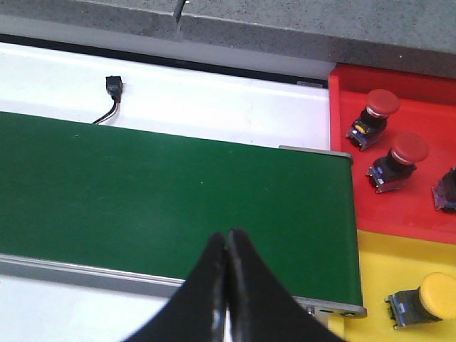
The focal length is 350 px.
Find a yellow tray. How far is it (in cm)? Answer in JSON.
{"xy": [395, 263], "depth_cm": 37.6}
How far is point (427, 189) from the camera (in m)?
0.428
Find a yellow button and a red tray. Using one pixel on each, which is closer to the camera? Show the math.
Yellow button: at (437, 290), depth ≈ 28.8 cm
Red tray: at (404, 211), depth ≈ 41.0 cm
Comparison: 28.8 < 41.0
Closer to the camera: yellow button
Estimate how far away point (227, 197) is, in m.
0.337
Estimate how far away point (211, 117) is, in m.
0.482
